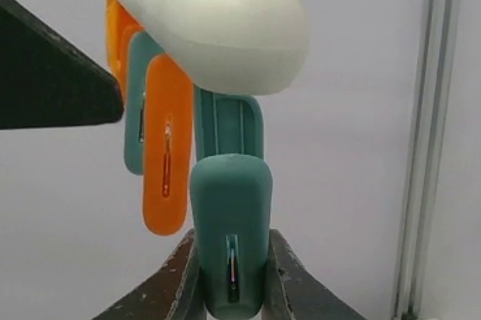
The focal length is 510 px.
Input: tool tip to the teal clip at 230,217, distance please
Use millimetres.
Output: 36 millimetres
